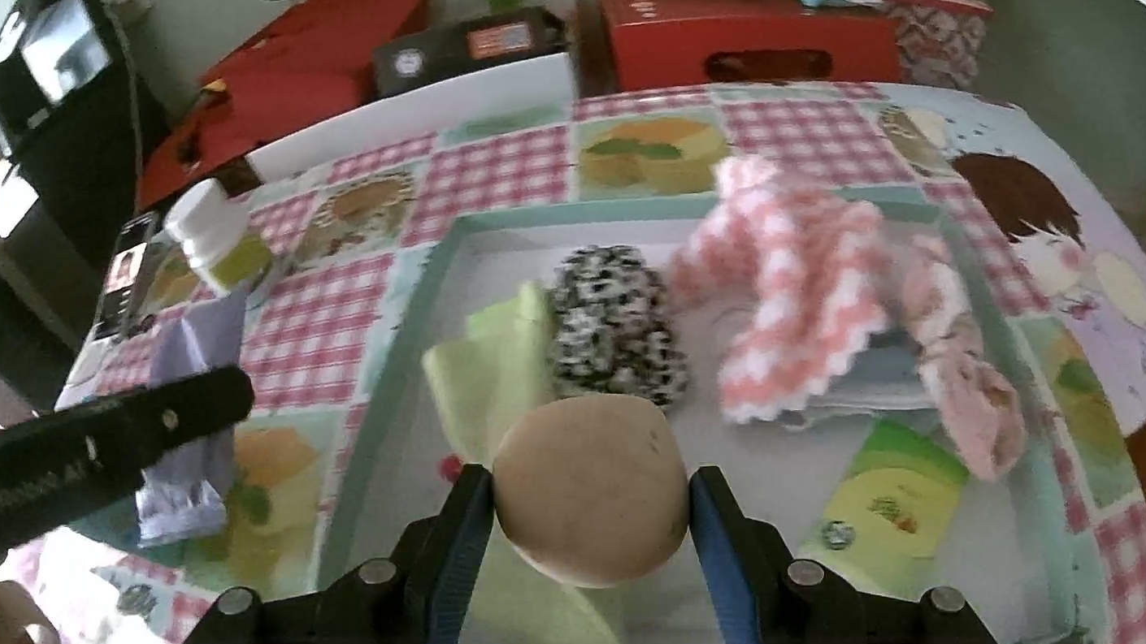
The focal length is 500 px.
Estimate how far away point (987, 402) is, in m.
0.133
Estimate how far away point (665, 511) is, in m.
0.109
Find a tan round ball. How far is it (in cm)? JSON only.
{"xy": [592, 485], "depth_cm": 10.8}
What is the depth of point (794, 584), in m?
0.072
